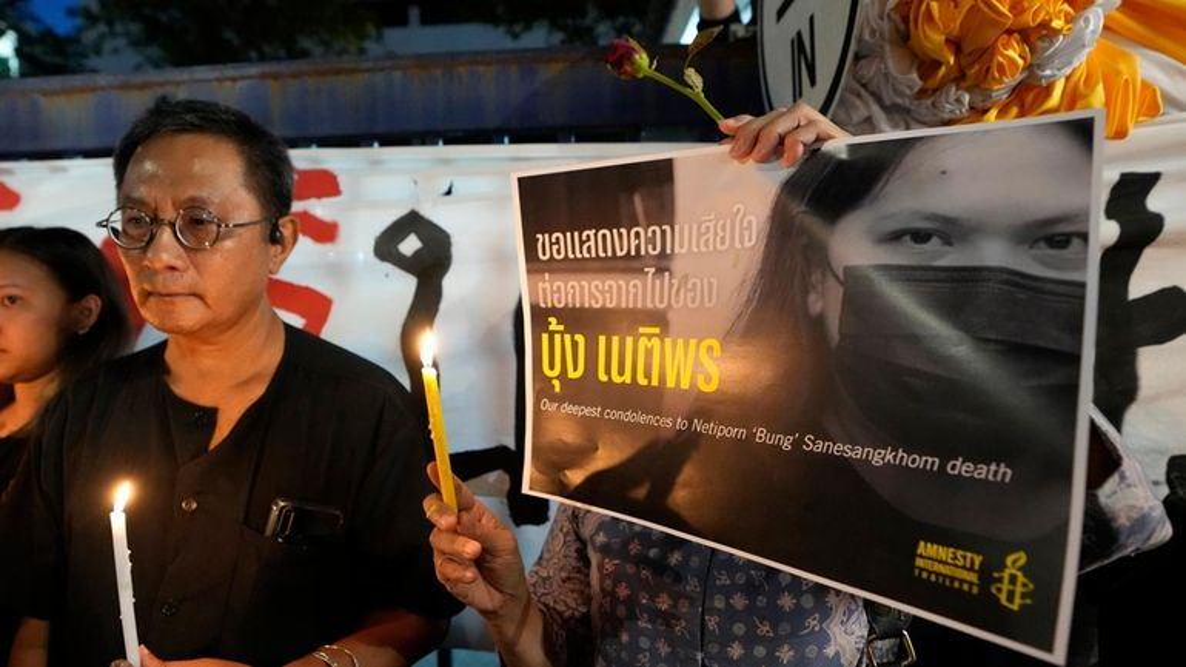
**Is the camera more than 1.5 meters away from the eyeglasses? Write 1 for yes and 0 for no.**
0

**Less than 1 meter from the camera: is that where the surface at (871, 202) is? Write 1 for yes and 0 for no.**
1

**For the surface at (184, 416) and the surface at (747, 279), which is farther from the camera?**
The surface at (184, 416).

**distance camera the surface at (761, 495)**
About 0.610 meters.

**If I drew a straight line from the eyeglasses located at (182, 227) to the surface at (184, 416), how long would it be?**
About 0.178 meters.

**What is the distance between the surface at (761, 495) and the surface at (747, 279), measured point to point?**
About 0.144 meters.

